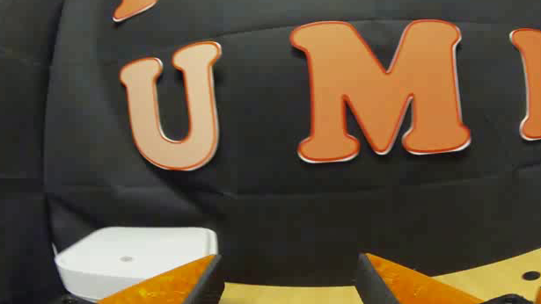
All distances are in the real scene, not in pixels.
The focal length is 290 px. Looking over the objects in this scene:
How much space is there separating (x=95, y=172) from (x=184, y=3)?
62.0cm

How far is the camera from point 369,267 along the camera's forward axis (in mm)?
129

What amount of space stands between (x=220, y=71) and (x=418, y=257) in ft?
2.33

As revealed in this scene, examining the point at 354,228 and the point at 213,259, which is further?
the point at 354,228

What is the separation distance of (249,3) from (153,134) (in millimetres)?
462

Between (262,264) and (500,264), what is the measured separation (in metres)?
0.63

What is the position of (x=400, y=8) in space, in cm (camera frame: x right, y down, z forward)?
(28.7, -35.7, 49.8)

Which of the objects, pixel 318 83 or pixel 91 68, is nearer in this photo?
pixel 318 83

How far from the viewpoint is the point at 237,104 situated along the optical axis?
2.075ft

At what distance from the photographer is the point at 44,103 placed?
72.0 centimetres

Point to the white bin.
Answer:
[137,263]

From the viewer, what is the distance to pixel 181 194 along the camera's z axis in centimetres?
72.0

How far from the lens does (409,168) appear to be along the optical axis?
555 mm

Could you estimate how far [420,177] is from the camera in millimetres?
551

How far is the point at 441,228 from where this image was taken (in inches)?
21.97

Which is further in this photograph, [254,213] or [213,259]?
[254,213]

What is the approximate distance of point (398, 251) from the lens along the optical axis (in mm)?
596

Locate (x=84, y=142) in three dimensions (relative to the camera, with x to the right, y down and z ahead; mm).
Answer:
(-581, -18, 739)
